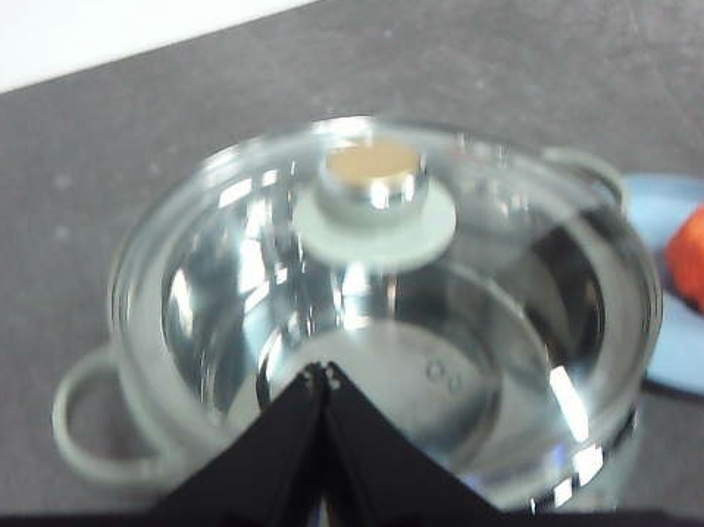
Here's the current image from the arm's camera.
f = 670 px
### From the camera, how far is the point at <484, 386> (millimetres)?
412 mm

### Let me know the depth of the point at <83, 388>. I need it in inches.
11.6 in

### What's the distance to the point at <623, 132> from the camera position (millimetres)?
608 mm

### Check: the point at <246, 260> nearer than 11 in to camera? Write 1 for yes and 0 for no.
0

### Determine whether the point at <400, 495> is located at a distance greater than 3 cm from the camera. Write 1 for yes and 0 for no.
1

